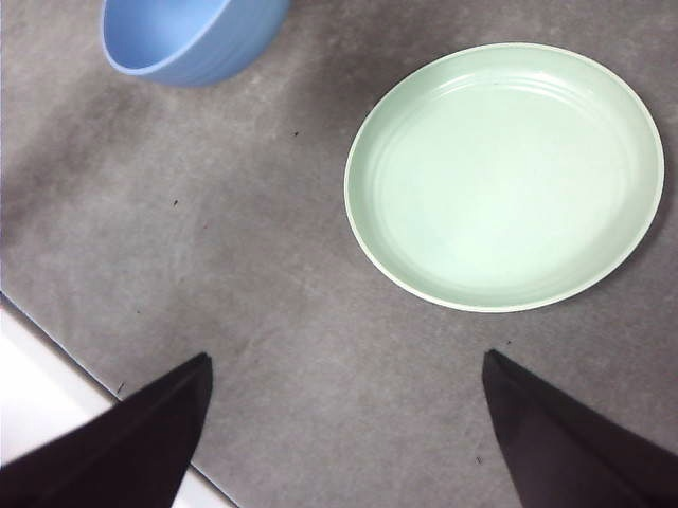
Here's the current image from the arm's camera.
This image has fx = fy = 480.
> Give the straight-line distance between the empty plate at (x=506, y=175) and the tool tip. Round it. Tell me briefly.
About 25 cm straight-line.
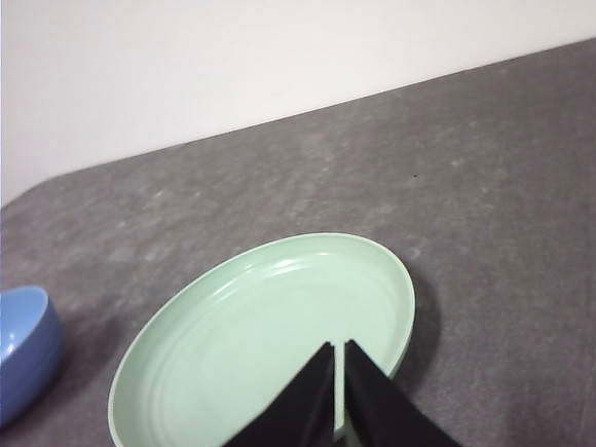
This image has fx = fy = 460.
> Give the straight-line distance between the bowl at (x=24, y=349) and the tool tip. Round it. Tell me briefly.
About 29 cm straight-line.
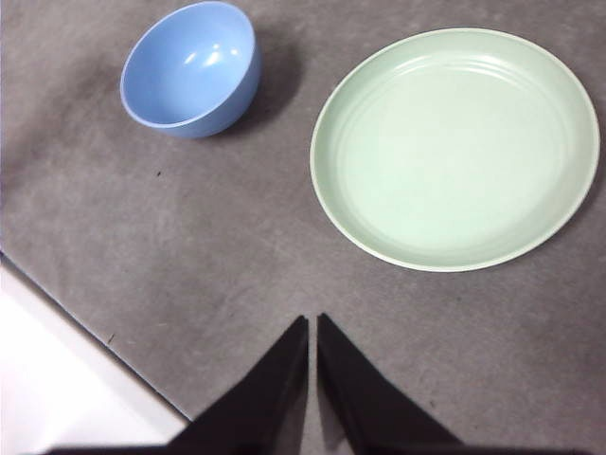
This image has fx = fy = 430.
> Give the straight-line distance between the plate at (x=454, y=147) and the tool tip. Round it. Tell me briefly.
About 26 cm straight-line.
